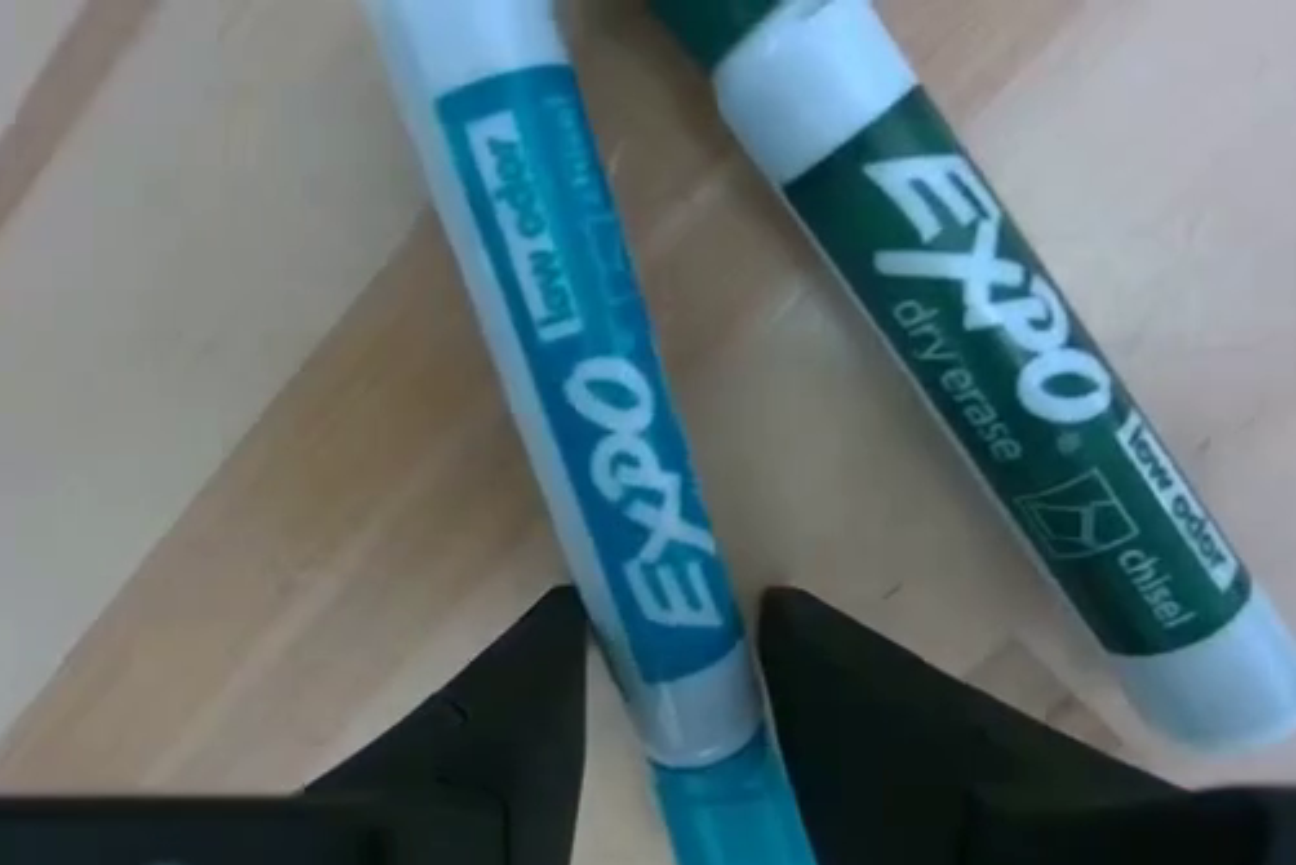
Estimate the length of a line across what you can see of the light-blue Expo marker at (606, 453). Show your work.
Actual size ≈ 1.5 cm
Edges: (538, 478), (679, 428)
Apparent size = √((679 − 538)² + (478 − 428)²) = 150 px
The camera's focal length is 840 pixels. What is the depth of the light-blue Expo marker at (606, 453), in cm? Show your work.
Depth = focal length × actual size / apparent size = 840 × 1.5 / 150 = 8.4 cm
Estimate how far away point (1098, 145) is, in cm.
8.6
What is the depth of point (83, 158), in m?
0.092
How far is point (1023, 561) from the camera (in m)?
0.099
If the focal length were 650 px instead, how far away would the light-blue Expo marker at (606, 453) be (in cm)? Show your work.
Depth = focal length × actual size / apparent size = 650 × 1.5 / 150 = 6.5 cm
